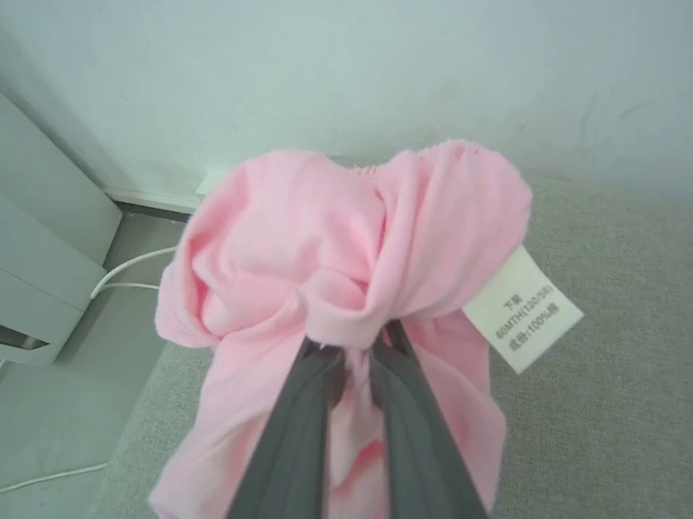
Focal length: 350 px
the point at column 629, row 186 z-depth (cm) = 39.4
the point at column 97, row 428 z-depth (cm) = 61.6
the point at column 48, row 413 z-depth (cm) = 63.8
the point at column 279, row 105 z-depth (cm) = 46.2
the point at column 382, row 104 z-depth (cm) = 41.4
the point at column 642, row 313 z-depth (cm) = 21.1
